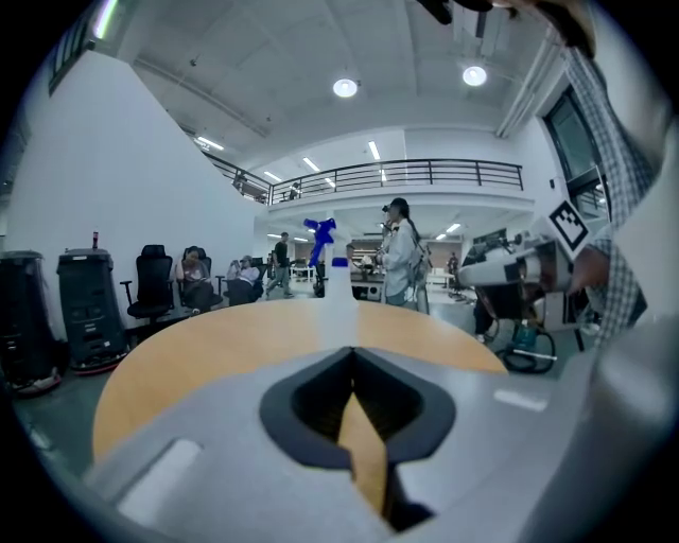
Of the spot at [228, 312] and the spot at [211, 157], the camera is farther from the spot at [211, 157].
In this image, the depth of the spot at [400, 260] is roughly 1.4 meters.
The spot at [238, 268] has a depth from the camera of 2.1 meters.
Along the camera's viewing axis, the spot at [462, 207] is 2.7 meters out.
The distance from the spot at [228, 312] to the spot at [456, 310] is 4.1 meters.
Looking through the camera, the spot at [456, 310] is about 3.1 meters away.
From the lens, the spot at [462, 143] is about 2.7 meters away.
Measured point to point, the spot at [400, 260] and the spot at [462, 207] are 2.6 meters apart.
